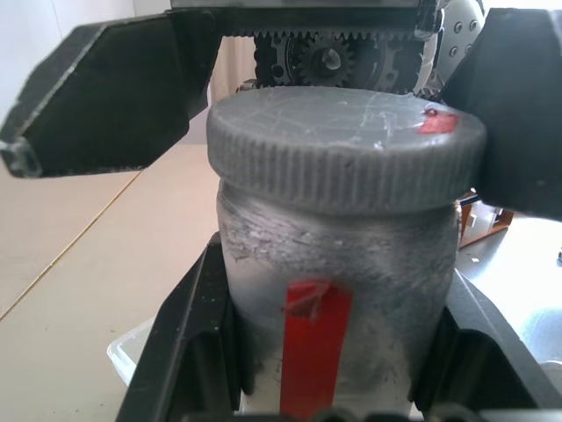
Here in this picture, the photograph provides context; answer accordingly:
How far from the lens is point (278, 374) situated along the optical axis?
0.064 m

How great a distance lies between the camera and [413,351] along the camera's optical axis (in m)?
0.062

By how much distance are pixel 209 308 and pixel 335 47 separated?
0.247 ft

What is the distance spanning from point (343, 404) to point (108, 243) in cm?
37.7

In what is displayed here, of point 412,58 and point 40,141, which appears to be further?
point 412,58

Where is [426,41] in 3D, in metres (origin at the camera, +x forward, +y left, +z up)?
(0.086, -0.036, 0.043)

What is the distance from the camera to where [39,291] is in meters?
0.309

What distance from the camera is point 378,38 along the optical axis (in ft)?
0.285

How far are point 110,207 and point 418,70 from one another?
456 millimetres

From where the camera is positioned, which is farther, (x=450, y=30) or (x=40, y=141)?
(x=450, y=30)

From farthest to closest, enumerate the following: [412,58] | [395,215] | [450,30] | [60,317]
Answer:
[60,317]
[450,30]
[412,58]
[395,215]

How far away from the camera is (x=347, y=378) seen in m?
0.061

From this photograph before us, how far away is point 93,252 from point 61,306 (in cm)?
8.2

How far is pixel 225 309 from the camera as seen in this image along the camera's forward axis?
0.202 feet

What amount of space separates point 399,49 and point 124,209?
43.7 cm

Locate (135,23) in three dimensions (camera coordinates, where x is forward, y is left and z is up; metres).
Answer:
(0.065, 0.028, 0.036)

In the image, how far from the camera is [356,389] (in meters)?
0.062

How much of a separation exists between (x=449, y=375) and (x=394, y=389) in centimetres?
1.0

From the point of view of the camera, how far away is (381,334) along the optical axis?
0.189 ft

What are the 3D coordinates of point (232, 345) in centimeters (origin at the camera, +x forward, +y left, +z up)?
(6.4, 0.9, -2.5)

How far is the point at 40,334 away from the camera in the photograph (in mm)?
263

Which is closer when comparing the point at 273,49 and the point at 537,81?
the point at 537,81

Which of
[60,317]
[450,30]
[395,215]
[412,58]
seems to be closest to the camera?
[395,215]
